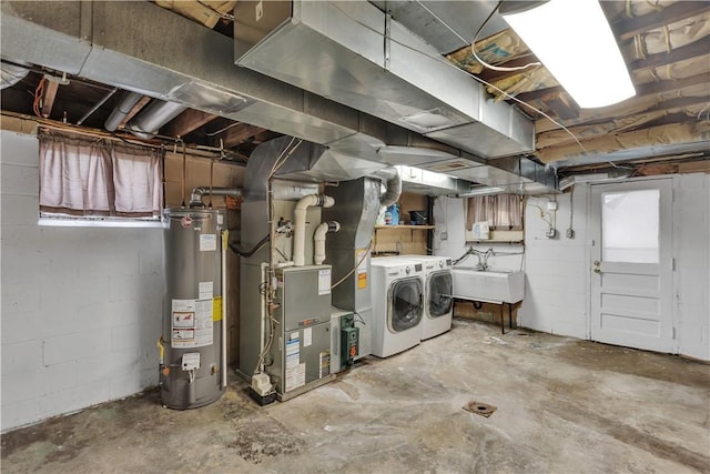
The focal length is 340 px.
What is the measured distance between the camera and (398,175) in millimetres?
3621

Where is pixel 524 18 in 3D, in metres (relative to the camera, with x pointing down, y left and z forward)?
(-0.75, -0.58, 1.17)

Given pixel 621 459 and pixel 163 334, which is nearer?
pixel 621 459

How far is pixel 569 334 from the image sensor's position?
4.66 metres

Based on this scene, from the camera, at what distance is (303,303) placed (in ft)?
9.92

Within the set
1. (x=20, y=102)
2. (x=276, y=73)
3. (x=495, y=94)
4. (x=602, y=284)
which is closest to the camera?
(x=276, y=73)

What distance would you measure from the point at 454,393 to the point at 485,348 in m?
1.39

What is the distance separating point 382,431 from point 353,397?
53 cm

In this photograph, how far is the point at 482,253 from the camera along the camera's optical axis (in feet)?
18.0

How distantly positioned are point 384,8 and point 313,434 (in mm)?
2517

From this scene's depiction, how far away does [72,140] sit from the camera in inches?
100

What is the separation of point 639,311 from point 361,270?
3.48 m

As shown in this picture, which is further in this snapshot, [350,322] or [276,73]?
[350,322]

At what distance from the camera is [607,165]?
410 cm

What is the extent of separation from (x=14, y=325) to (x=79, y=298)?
38cm

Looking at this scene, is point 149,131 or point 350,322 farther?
point 350,322

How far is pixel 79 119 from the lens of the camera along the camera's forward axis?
8.87 ft

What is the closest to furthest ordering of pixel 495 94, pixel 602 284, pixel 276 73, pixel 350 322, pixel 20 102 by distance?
1. pixel 276 73
2. pixel 495 94
3. pixel 20 102
4. pixel 350 322
5. pixel 602 284

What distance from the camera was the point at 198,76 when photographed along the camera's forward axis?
1387mm

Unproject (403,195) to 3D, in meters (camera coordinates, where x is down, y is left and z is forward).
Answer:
(-0.67, -0.78, 5.54)

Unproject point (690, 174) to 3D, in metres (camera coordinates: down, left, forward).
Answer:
(-0.71, -3.82, 3.89)

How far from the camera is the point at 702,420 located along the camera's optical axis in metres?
2.60

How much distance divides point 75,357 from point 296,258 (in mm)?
1849
